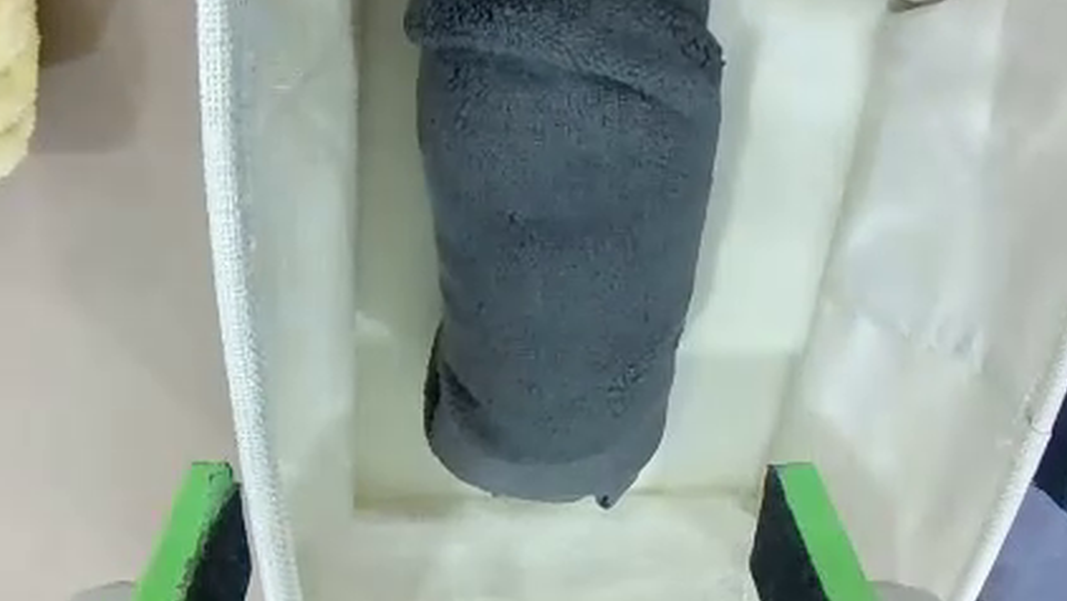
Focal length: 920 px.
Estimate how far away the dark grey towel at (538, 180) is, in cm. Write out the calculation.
Physical size ≈ 7.7 cm
Edges: (426, 176), (710, 188)
Apparent size = √((710 − 426)² + (188 − 176)²) = 284 px
Distance from the camera = focal length × physical size / apparent size = 920 × 7.7 / 284 = 24.9 cm
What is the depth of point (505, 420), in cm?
27.1
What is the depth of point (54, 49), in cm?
27.2
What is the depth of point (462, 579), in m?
0.348
